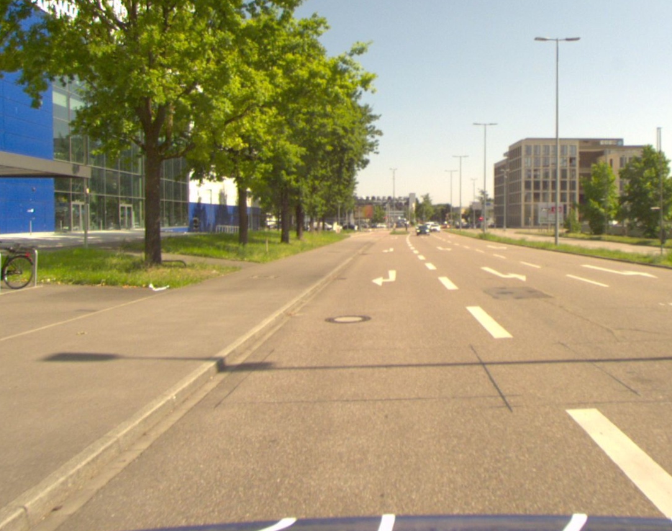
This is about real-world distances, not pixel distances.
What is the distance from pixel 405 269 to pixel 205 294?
9500mm

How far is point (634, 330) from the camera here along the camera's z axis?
8.09m

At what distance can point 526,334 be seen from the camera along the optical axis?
8.23m

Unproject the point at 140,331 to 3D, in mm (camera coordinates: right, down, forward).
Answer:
(-2895, 984, 9042)

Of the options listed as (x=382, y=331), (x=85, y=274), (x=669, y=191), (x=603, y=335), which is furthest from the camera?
(x=669, y=191)

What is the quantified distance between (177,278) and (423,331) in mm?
9567

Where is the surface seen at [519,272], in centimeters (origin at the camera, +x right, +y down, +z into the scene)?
(599, 23, 1761)

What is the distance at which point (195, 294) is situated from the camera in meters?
13.4

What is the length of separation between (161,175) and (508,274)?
36.4ft

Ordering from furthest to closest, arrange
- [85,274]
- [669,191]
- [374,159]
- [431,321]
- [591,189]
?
[591,189] → [669,191] → [374,159] → [85,274] → [431,321]

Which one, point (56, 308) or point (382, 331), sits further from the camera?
point (56, 308)

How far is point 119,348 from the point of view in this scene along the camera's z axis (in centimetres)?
777

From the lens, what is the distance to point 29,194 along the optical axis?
38.5 m

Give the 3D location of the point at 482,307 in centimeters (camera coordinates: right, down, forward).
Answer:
(296, 82, 1098)

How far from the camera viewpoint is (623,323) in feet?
28.4

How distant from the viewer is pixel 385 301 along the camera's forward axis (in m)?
12.7

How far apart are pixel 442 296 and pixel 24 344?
27.1ft

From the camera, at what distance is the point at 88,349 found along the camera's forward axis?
7791 millimetres

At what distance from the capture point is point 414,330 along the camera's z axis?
9121 millimetres

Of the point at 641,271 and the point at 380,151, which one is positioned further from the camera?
the point at 380,151

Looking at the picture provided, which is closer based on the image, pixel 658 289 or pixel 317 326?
pixel 317 326

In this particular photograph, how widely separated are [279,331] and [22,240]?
27.5 meters

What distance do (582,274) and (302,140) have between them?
639 inches
